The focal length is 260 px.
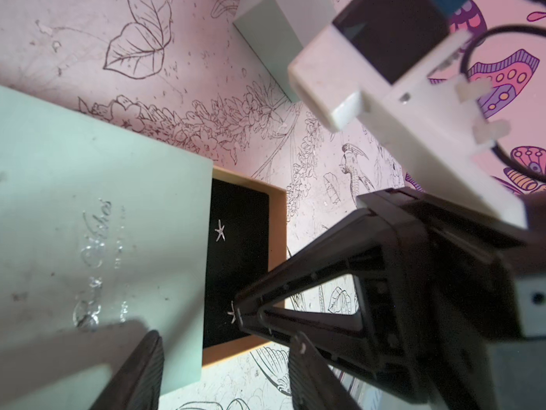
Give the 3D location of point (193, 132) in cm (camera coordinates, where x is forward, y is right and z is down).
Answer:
(15.8, -5.1, -4.3)

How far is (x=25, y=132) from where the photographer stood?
6.3 cm

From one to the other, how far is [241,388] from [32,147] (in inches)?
7.18

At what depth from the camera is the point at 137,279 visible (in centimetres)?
8.9

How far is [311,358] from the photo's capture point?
3.28 inches

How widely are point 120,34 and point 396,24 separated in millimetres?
125

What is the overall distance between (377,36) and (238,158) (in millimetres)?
116

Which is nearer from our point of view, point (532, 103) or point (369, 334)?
point (369, 334)

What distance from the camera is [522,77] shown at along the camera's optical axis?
54.1 centimetres

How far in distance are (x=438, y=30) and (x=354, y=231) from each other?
0.07 m

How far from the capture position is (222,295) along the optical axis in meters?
0.14

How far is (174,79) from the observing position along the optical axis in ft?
0.49

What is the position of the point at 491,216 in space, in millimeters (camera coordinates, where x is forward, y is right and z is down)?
(96, 67, 3)

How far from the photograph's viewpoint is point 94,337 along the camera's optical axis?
0.249 ft

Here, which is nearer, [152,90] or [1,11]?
[1,11]

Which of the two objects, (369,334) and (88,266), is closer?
(88,266)

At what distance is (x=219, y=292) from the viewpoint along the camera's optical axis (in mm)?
140
